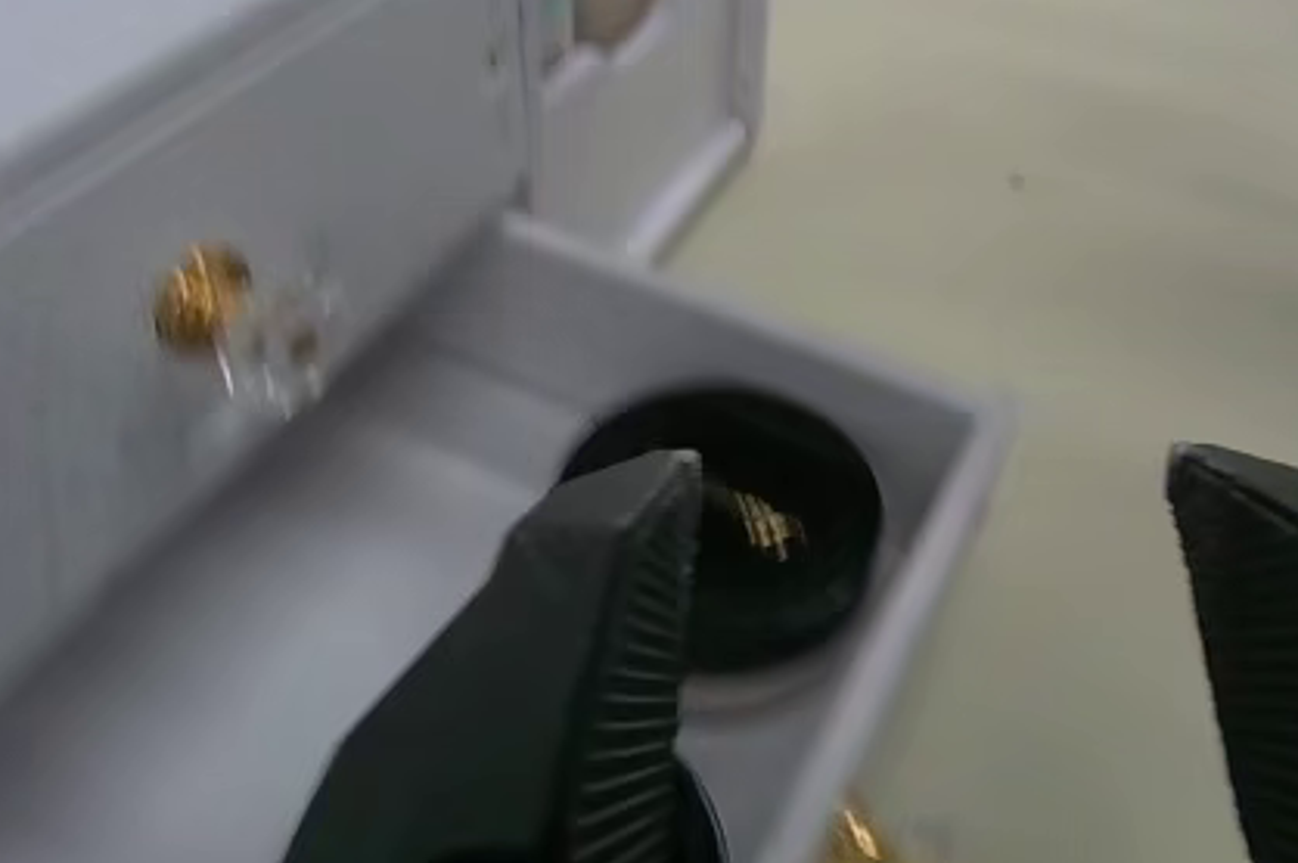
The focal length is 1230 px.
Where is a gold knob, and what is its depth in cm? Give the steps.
Position in the image: (209, 287)
Edges: (165, 345), (235, 250)
Size in pixels = sqrt((235 - 165)^2 + (345 - 250)^2) = 118 px
Real size: about 1.4 cm
Depth = focal length * real size / size in pixels = 1230 * 1.4 / 118 = 14.6 cm
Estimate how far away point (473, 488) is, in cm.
22.3
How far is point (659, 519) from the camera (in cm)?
8.2
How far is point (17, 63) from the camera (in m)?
0.137
